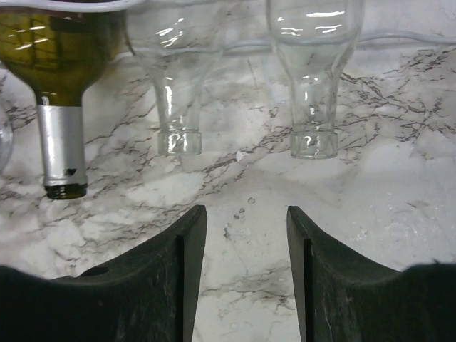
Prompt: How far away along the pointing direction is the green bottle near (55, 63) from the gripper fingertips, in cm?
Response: Approx. 10.6 cm.

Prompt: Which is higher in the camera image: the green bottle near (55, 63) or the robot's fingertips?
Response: In the camera image, the green bottle near (55, 63) appears higher than the robot's fingertips.

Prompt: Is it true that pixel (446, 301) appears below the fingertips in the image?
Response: Yes.

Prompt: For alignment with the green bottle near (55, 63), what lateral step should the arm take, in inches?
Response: 5.1 in left, approximately.

